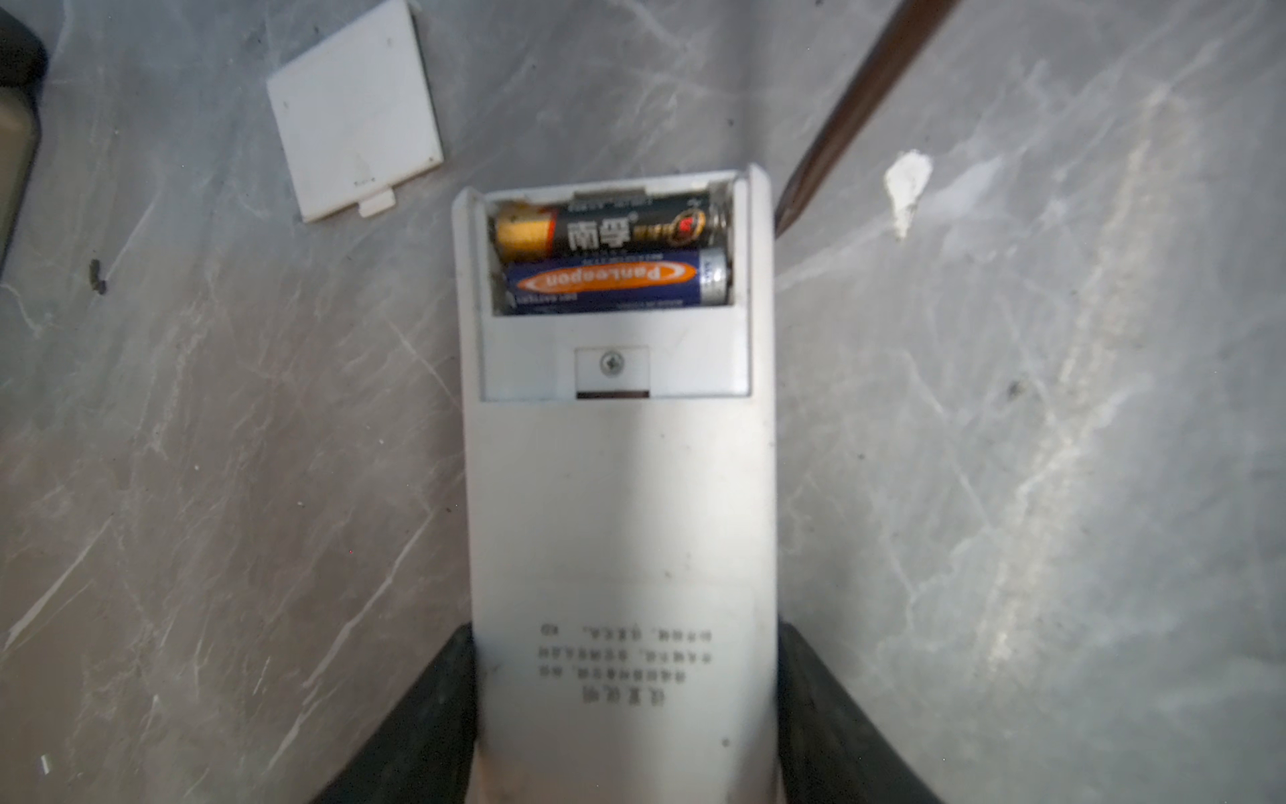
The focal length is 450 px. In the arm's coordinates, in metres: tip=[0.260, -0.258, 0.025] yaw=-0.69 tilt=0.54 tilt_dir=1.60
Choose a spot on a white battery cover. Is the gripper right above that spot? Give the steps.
White battery cover: pixel (355, 110)
Where the gripper would land: (623, 654)
Offset right in the picture ≈ -0.077 m
Offset up in the picture ≈ 0.118 m
Picture right, in the arm's axes = (cos(yaw), sin(yaw)) = (cos(-0.69), sin(-0.69)) = (0.771, -0.637)
Picture up, in the arm's axes = (-sin(yaw), cos(yaw)) = (0.637, 0.771)
Move = offset right * picture right + offset up * picture up = -0.077 * (0.771, -0.637) + 0.118 * (0.637, 0.771) = (0.016, 0.140) m
Goal = tip + move = (0.260, -0.258) + (0.016, 0.140) = (0.276, -0.118) m
Distance to move = sqrt(0.016^2 + 0.140^2) = 0.141 m
Lined up (within 0.02 m)? 0.141 >= 0.02, so no
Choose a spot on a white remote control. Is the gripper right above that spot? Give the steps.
White remote control: pixel (619, 522)
Where the gripper would land: (623, 654)
Offset right in the picture ≈ 0.003 m
Offset up in the picture ≈ 0.030 m
Picture right, in the arm's axes = (cos(yaw), sin(yaw)) = (cos(-0.69), sin(-0.69)) = (0.771, -0.637)
Picture up, in the arm's axes = (-sin(yaw), cos(yaw)) = (0.637, 0.771)
Move = offset right * picture right + offset up * picture up = 0.003 * (0.771, -0.637) + 0.030 * (0.637, 0.771) = (0.021, 0.021) m
Goal = tip + move = (0.260, -0.258) + (0.021, 0.021) = (0.281, -0.237) m
Distance to move = sqrt(0.021^2 + 0.021^2) = 0.030 m
Lined up (within 0.02 m)? 0.030 >= 0.02, so no
